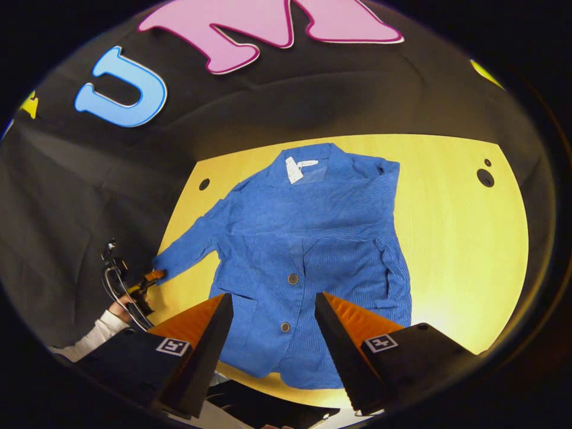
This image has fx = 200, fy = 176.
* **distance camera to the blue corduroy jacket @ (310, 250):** 37.6 cm
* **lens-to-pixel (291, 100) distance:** 35.6 cm
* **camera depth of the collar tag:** 49.5 cm
